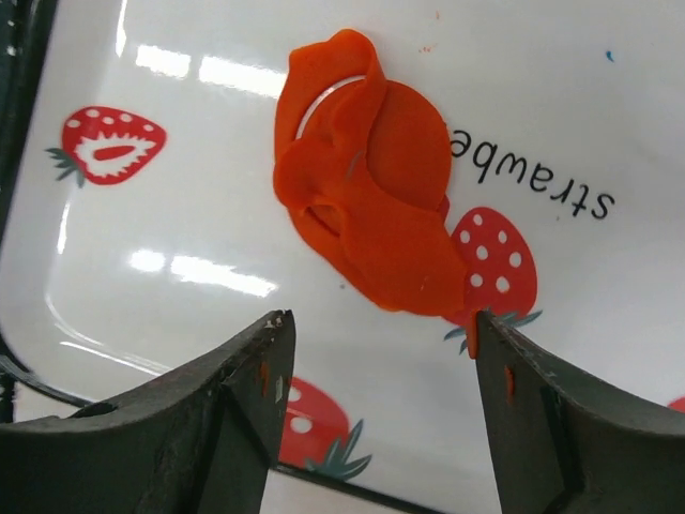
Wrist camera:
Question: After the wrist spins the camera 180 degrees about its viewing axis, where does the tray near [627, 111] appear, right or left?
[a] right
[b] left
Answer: b

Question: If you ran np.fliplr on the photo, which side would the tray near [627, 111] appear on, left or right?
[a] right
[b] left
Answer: b

